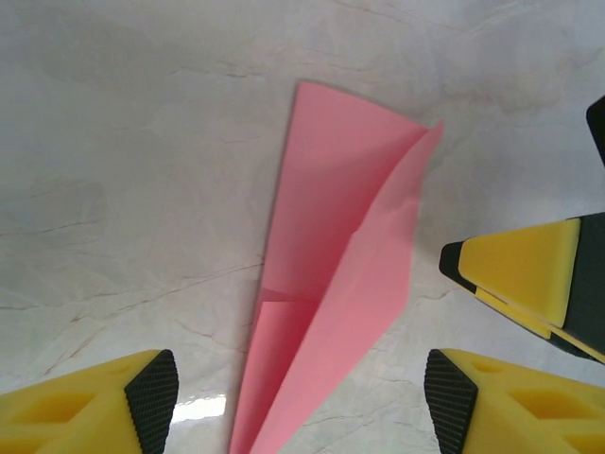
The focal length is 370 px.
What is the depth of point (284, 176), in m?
0.17
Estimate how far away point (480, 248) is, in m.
0.14
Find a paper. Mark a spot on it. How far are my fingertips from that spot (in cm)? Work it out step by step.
Where the fingertips would meet: at (300, 368), depth ≈ 9.3 cm
Paper: at (335, 281), depth ≈ 18.6 cm
Ahead = object depth - fingertip depth = 18.6 - 9.3 = 9.3 cm
Right of the fingertips ≈ 1.8 cm
Down from the fingertips ≈ -0.9 cm
Straight-line distance = sqrt(ahead^2 + right^2 + down^2) = sqrt(9.3^2 + 1.8^2 + (-0.9)^2) = 9.5 cm
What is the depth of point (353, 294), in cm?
19.2
